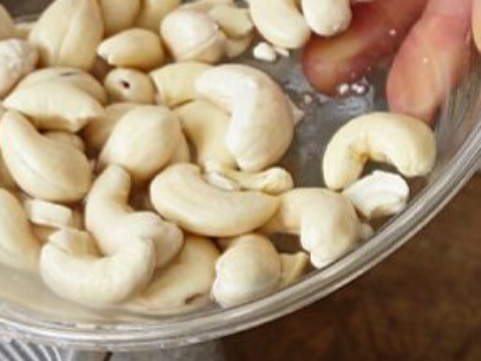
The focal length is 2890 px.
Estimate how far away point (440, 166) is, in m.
0.60
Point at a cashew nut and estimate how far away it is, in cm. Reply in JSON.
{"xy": [209, 203], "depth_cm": 63.0}
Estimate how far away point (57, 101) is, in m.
0.65
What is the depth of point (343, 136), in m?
0.62
